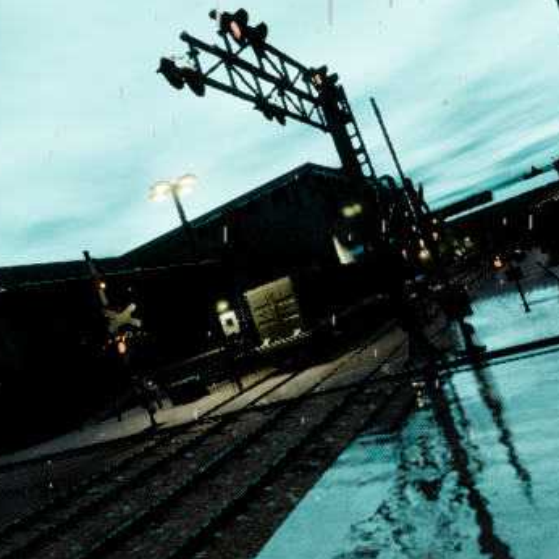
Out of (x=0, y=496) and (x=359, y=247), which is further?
(x=359, y=247)

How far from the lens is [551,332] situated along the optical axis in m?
14.2

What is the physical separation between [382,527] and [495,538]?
1.50m

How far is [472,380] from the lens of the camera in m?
12.9

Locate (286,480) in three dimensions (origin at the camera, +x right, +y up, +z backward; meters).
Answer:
(0.08, -3.72, -9.58)

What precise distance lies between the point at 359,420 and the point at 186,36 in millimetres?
9277

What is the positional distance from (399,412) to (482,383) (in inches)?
79.7

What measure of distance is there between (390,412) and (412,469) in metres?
3.85

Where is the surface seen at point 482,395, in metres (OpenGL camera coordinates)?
(4.24, -2.47, -11.45)

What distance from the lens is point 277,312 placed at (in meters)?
24.1

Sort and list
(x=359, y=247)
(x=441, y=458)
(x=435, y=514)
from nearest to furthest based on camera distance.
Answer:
(x=435, y=514)
(x=441, y=458)
(x=359, y=247)

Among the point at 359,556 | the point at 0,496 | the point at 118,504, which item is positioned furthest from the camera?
the point at 0,496

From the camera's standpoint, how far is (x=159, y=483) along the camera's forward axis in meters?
12.4

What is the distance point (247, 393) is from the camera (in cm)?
2127

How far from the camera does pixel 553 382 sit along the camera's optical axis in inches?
425

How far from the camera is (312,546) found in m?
6.93

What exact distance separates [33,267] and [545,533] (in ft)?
105

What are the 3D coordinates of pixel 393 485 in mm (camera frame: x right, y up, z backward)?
(1698, -3172, -8126)

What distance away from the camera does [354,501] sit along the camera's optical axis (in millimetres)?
7963

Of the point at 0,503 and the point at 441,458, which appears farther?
the point at 0,503

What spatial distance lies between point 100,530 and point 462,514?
7334 millimetres

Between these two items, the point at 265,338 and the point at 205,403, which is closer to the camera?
the point at 205,403

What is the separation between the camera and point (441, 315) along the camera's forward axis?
25739 mm
